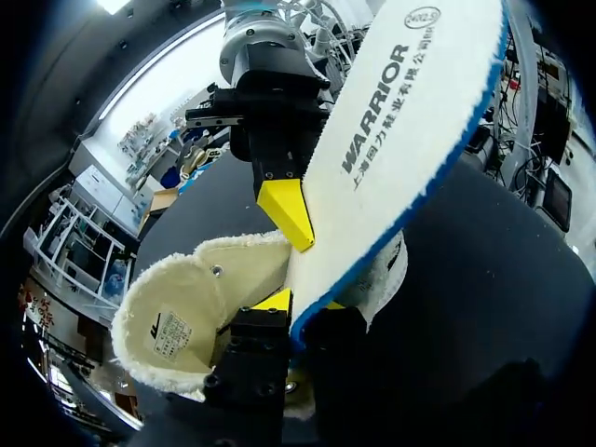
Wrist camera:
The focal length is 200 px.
farther one between the spot at (x=246, y=225) and the spot at (x=269, y=196) ... spot at (x=246, y=225)
estimated depth of the spot at (x=205, y=89) (m) ... 3.245
distance camera to the spot at (x=313, y=238) (m) ... 0.098
lens-to-spot at (x=304, y=287) distance (m) ... 0.092
real distance the spot at (x=205, y=89) to the spot at (x=269, y=196) (m) ... 4.668
the spot at (x=322, y=215) depth (m) ... 0.089
